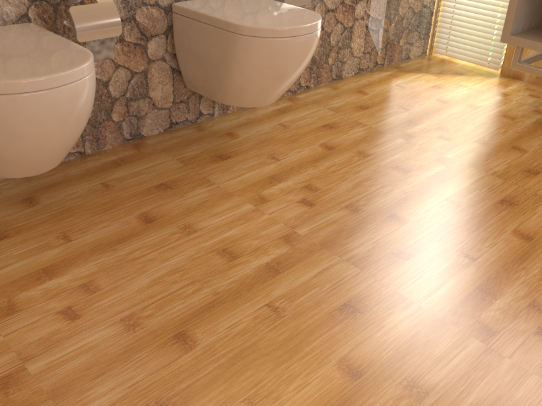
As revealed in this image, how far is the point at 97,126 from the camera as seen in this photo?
214 centimetres

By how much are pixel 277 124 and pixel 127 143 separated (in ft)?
2.09

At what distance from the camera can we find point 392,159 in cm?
225

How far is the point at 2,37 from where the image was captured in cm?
167

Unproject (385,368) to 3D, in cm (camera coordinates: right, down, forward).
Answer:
(26, 38, 132)

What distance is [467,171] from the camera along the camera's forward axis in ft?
7.16

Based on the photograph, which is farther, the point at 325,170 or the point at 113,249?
the point at 325,170

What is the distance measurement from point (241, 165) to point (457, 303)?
3.18 ft

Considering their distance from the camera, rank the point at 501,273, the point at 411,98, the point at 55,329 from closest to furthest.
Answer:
the point at 55,329 < the point at 501,273 < the point at 411,98

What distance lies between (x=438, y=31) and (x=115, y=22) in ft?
7.19

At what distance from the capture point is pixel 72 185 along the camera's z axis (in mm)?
1995

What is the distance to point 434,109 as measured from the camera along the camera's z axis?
2733mm

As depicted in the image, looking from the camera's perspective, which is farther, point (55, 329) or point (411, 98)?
point (411, 98)

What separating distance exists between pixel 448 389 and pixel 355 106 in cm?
169

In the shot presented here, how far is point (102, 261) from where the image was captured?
5.37ft

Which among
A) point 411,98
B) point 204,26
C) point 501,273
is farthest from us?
point 411,98

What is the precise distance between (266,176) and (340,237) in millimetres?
446

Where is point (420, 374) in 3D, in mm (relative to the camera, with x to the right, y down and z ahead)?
(335, 387, 1307)

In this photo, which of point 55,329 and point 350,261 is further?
point 350,261

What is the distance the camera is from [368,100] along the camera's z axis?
2800 mm

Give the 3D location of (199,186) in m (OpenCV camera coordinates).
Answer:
(-0.24, -0.06, 2.02)

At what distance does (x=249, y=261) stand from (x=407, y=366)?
535mm

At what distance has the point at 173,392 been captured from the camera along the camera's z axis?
49.1 inches
